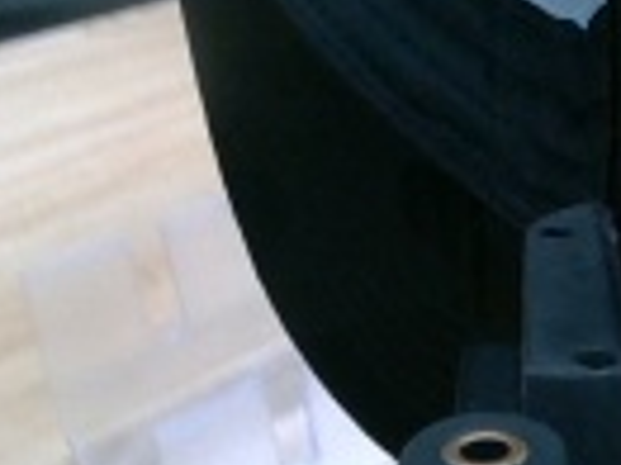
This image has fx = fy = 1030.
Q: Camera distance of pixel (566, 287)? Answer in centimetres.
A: 8.7 centimetres.
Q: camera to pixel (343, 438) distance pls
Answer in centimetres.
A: 27.6 centimetres.
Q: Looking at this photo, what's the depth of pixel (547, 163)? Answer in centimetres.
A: 12.1 centimetres.
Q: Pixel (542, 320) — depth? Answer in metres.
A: 0.082 metres.
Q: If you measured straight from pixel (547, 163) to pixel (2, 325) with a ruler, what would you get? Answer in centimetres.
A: 26.9 centimetres.
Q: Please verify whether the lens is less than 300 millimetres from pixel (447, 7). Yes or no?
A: Yes.
